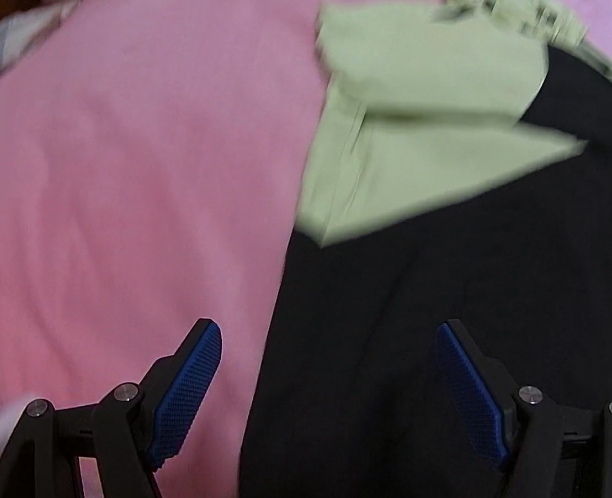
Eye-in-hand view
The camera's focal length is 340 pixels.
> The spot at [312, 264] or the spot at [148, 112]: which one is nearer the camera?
The spot at [312, 264]
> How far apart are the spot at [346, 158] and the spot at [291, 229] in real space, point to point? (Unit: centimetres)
About 6.8 centimeters
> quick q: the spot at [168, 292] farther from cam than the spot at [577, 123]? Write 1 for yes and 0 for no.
0
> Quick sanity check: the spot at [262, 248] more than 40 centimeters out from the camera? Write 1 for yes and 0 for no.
0
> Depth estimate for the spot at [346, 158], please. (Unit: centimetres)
About 23.8 centimeters
